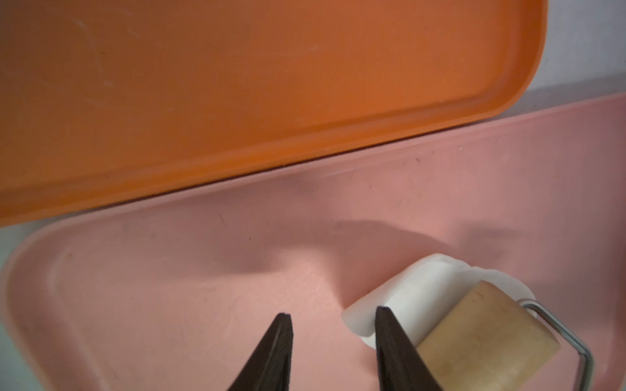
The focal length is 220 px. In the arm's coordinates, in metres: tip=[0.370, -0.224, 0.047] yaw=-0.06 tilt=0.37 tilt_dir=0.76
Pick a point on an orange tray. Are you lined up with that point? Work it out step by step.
Orange tray: pixel (153, 98)
Where the gripper would land: (304, 278)
Gap right in the image ≈ -0.062 m
Gap up in the image ≈ 0.088 m
Image right, in the arm's axes = (cos(yaw), sin(yaw)) = (cos(-0.06), sin(-0.06)) = (0.998, -0.060)
Image up, in the arm's axes = (-sin(yaw), cos(yaw)) = (0.060, 0.998)
Move = gap right * image right + gap up * image up = -0.062 * (0.998, -0.060) + 0.088 * (0.060, 0.998) = (-0.057, 0.092) m
New position = tip + move = (0.370, -0.224) + (-0.057, 0.092) = (0.313, -0.132) m
Distance to move = sqrt((-0.057)^2 + 0.092^2) = 0.108 m
Lined up (within 0.02 m)? 0.108 >= 0.02, so no
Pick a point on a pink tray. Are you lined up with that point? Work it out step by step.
Pink tray: pixel (146, 291)
Where the gripper would land: (304, 278)
Gap right in the image ≈ -0.077 m
Gap up in the image ≈ 0.005 m (measured parallel to the ground, though from here the point appears below the landing spot)
Image right, in the arm's axes = (cos(yaw), sin(yaw)) = (cos(-0.06), sin(-0.06)) = (0.998, -0.060)
Image up, in the arm's axes = (-sin(yaw), cos(yaw)) = (0.060, 0.998)
Move = gap right * image right + gap up * image up = -0.077 * (0.998, -0.060) + 0.005 * (0.060, 0.998) = (-0.077, 0.010) m
New position = tip + move = (0.370, -0.224) + (-0.077, 0.010) = (0.293, -0.214) m
Distance to move = sqrt((-0.077)^2 + 0.010^2) = 0.078 m
Lined up (within 0.02 m)? 0.078 >= 0.02, so no
